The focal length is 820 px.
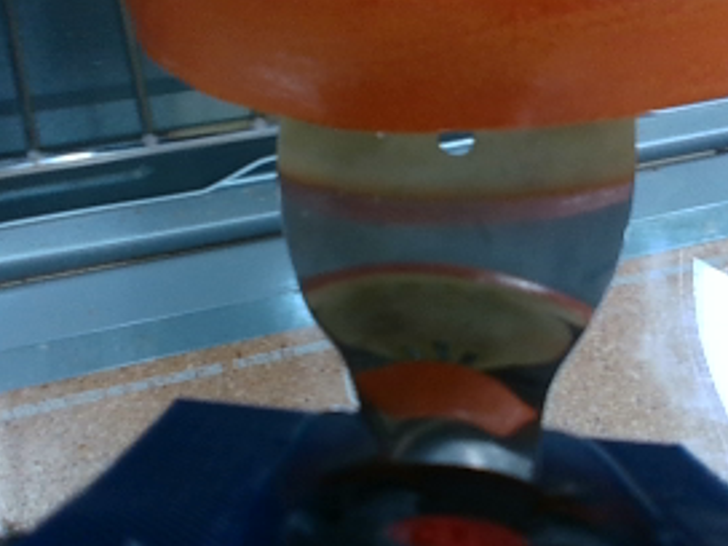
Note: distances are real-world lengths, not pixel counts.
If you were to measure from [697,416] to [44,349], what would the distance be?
20.7 cm

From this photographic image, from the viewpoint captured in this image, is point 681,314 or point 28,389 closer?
point 28,389

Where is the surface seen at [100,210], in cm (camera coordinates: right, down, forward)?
(-5.7, -1.4, 17.7)

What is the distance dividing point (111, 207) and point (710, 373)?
206 millimetres

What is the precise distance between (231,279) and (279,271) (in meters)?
0.012

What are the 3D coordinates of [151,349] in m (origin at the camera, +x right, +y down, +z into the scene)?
(-0.050, 0.018, 0.193)

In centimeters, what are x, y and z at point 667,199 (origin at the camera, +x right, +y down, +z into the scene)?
(8.1, -2.0, 21.8)

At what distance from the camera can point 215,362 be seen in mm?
198

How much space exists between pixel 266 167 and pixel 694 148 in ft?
0.360

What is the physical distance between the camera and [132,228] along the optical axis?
0.179 meters

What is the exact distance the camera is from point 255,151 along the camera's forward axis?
17.5 cm

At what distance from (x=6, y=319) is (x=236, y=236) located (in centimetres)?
5.3

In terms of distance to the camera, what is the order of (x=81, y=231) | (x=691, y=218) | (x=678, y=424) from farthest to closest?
(x=678, y=424), (x=691, y=218), (x=81, y=231)

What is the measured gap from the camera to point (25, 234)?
17.5cm

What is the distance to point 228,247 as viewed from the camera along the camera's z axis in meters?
0.193

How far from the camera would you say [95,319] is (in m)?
0.188

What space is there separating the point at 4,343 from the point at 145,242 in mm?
39

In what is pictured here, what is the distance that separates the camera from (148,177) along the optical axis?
0.175 metres

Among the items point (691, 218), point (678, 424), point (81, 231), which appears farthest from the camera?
point (678, 424)

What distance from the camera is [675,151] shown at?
20.7 cm

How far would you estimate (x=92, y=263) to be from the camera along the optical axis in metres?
0.184

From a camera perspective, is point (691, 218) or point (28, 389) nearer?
point (28, 389)

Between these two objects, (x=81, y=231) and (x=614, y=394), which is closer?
(x=81, y=231)
